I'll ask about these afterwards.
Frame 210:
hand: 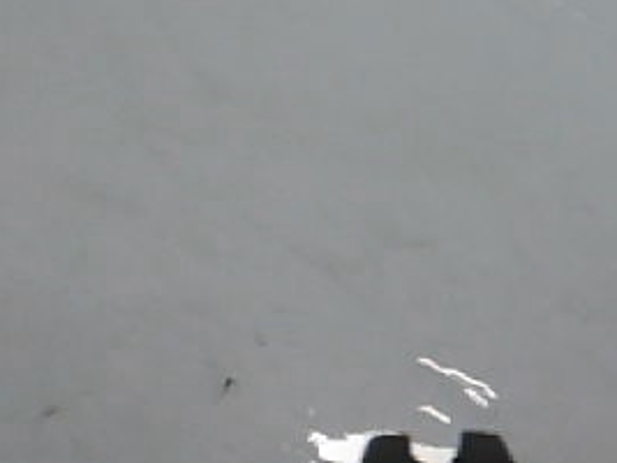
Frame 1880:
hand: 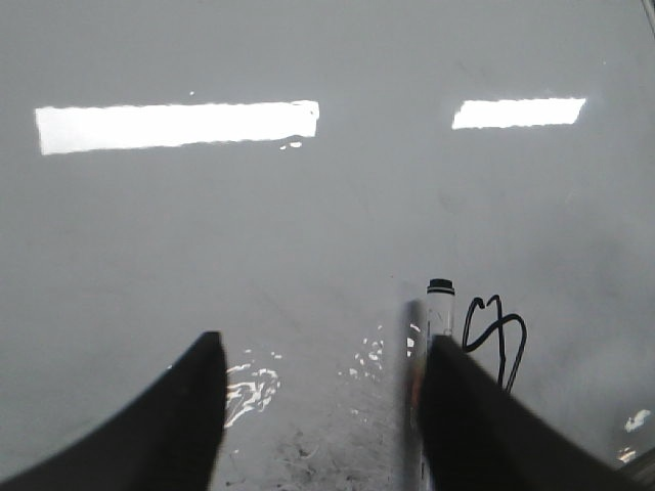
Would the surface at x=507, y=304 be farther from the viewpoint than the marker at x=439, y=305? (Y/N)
Y
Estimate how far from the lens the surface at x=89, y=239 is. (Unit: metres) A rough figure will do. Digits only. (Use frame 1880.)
0.23
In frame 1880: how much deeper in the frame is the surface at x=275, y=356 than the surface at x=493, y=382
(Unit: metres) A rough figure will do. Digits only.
0.16
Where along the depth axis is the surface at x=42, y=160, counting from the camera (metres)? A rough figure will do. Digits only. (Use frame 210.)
0.22
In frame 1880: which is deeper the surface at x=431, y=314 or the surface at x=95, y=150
surface at x=431, y=314
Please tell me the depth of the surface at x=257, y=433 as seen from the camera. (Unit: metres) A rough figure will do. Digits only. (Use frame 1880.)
0.24
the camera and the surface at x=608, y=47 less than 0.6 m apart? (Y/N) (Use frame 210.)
Y
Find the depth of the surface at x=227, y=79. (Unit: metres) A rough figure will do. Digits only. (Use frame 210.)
0.23
